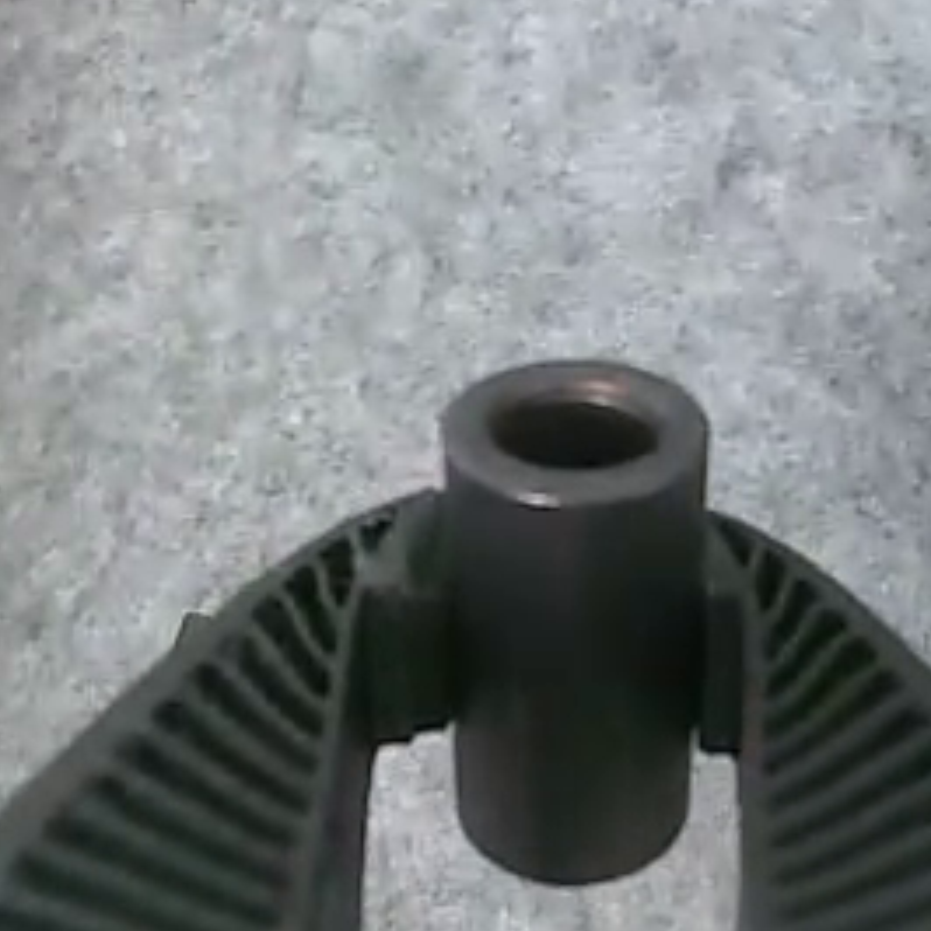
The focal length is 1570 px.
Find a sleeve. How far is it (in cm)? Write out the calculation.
Location: (568, 621)
Edges: (449, 623), (705, 623)
Size in pixels = 705 - 449 = 256 px
Actual size ≈ 1.9 cm
Depth = focal length · actual size / size in pixels = 1570 · 1.9 / 256 = 11.7 cm
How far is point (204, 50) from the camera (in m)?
0.297
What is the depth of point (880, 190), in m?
0.247
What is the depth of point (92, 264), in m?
0.285
